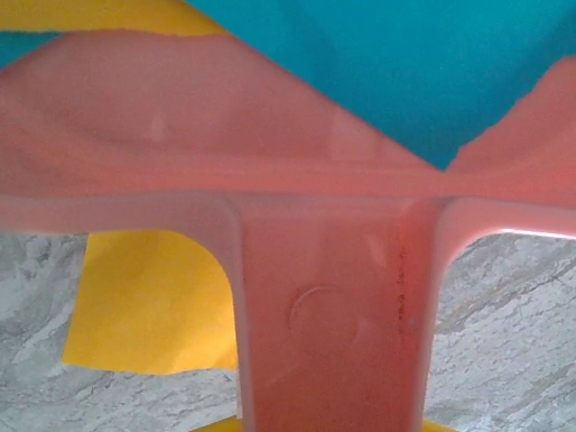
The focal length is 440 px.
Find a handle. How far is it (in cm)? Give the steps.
Pixel: (336, 279)
Edge pixels: (240, 366), (427, 366)
Size in the image = 427 − 240 = 187 px
Physical size ≈ 2.5 cm
Depth = focal length × physical size / size in the image = 440 × 2.5 / 187 = 5.9 cm
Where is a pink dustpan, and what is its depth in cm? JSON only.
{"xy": [119, 129], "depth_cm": 8.4}
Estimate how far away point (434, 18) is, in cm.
8.5
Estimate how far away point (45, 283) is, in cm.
11.2
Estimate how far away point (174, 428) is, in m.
0.15
